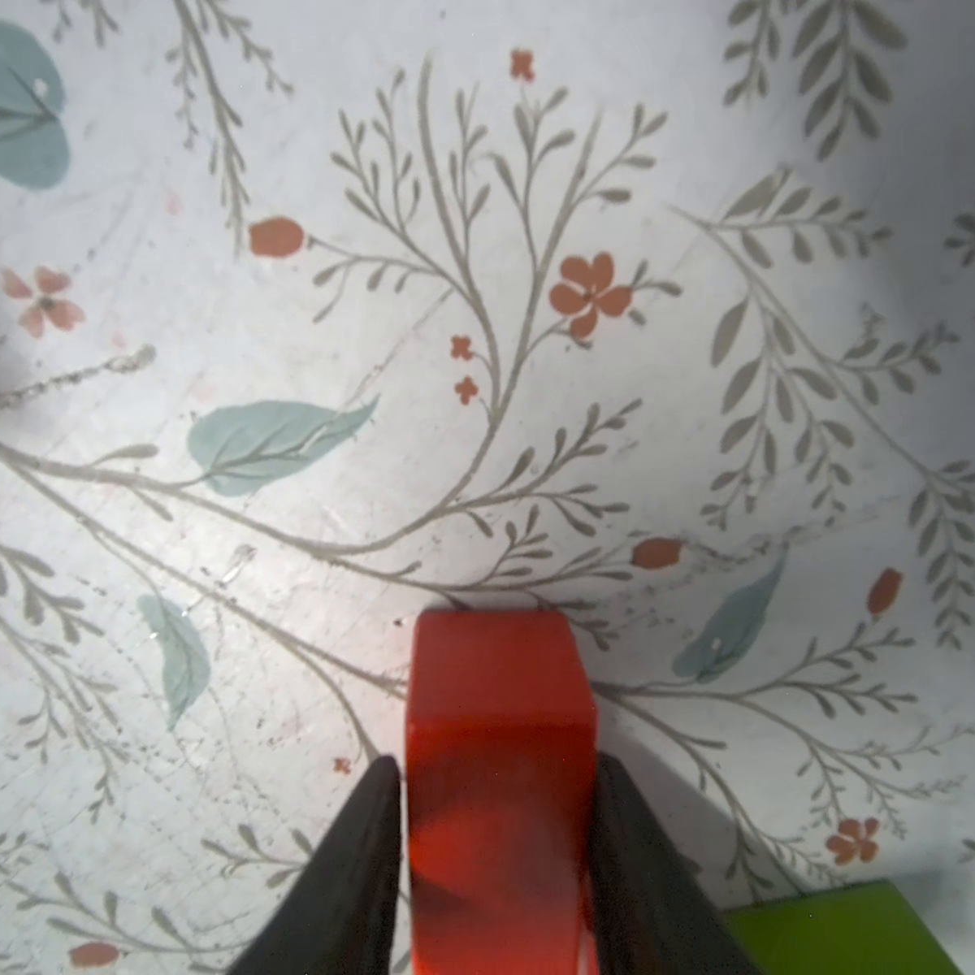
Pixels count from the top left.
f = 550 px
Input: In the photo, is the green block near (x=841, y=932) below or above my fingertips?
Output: below
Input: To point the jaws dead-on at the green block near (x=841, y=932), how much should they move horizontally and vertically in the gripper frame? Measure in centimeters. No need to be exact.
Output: right 8 cm, down 6 cm
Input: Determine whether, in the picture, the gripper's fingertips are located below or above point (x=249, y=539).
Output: below
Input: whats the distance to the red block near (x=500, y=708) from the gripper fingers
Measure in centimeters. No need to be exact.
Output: 2 cm
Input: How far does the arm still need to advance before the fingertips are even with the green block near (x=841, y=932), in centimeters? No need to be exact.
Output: 1 cm
